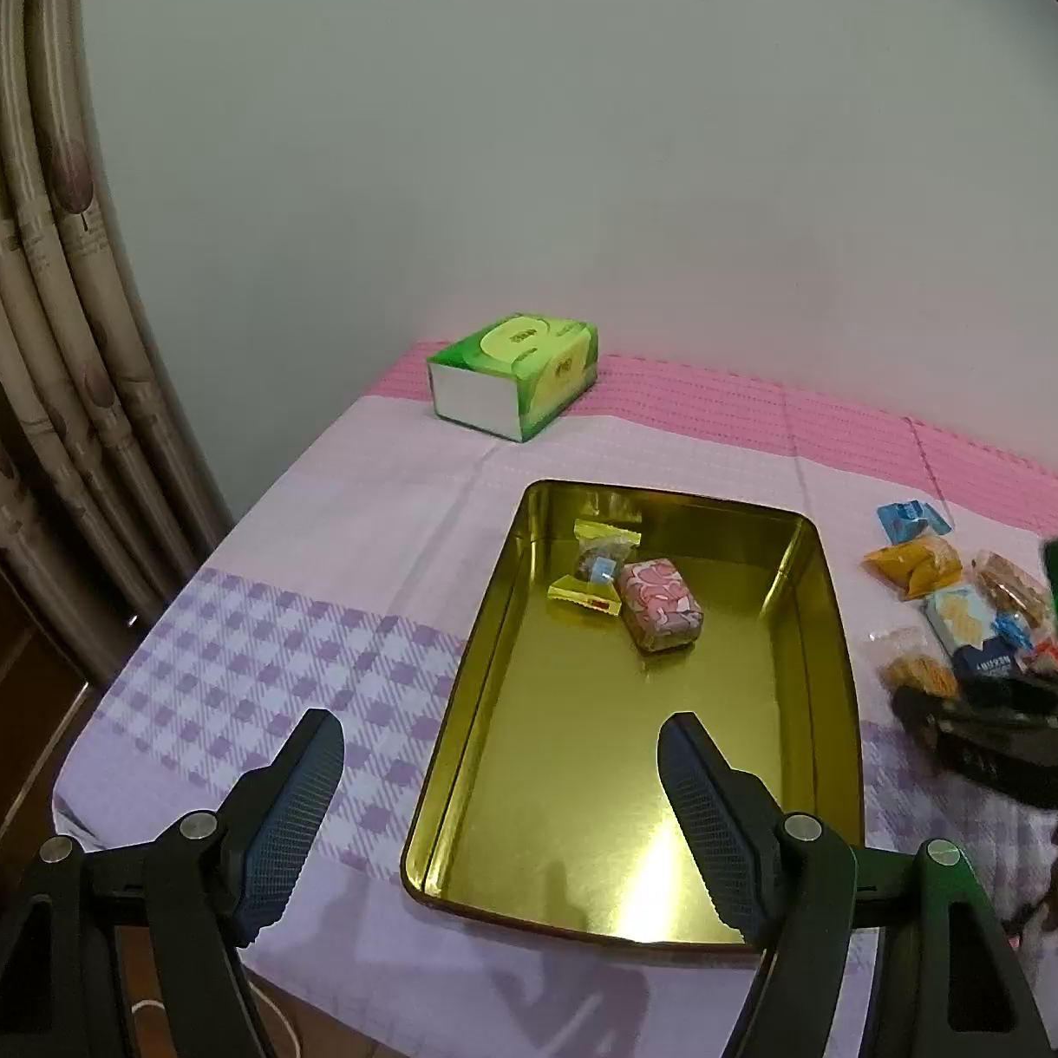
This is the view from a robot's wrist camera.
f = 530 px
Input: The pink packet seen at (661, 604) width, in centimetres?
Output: 4.0 centimetres
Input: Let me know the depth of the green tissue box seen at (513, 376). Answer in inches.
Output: 15.1 inches
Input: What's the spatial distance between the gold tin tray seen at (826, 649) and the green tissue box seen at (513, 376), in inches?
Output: 11.3 inches
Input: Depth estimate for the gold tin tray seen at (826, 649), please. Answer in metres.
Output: 0.230 metres
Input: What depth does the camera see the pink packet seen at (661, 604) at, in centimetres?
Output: 26.8 centimetres
